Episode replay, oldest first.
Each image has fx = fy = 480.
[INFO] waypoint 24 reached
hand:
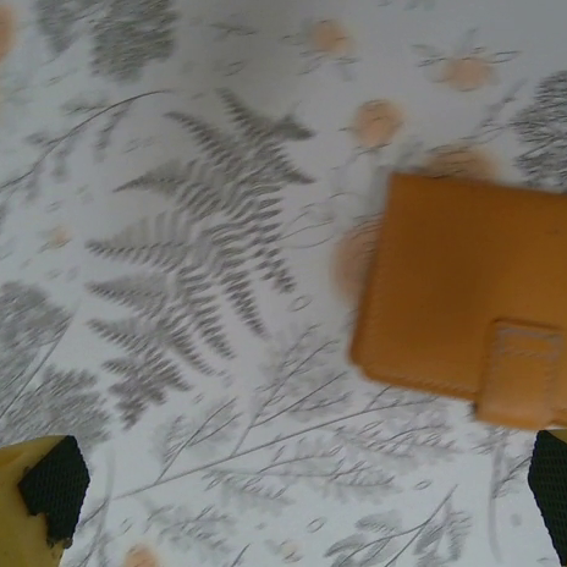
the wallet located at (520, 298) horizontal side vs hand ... Right
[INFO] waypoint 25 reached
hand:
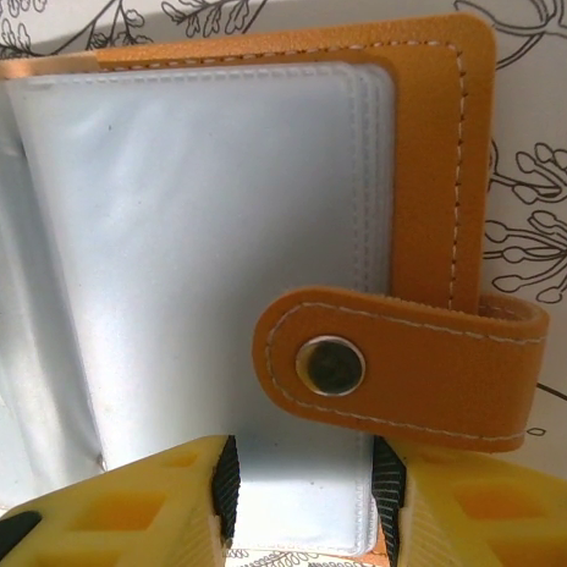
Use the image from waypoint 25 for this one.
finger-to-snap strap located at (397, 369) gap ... 4 cm
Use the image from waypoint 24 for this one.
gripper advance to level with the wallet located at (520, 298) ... 7 cm
